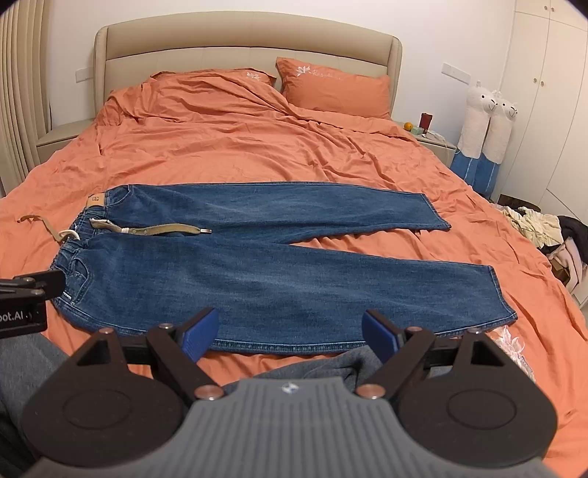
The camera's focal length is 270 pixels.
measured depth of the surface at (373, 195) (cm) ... 78
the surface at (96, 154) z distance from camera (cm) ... 81
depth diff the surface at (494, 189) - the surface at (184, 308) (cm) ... 157
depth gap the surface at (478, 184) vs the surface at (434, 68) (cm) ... 27
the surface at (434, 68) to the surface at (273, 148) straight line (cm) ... 174
